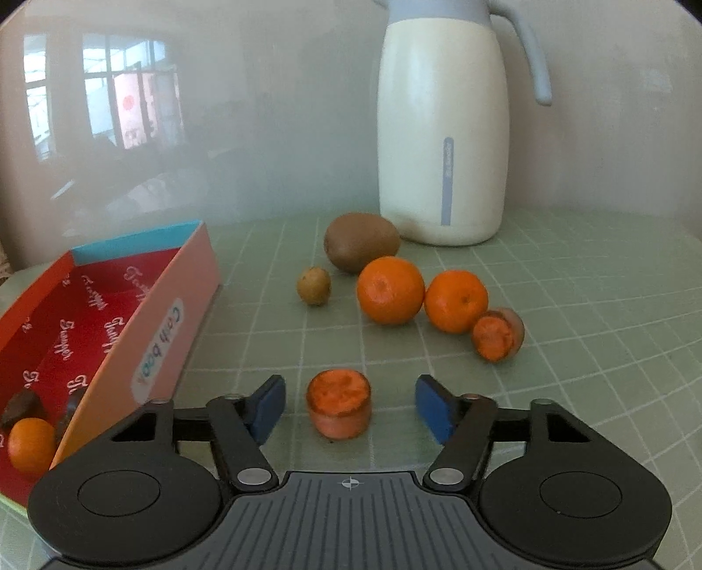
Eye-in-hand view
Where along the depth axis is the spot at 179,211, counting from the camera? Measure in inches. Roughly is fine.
15 in.

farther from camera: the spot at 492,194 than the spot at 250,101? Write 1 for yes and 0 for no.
0

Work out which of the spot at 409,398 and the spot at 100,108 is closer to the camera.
The spot at 409,398.

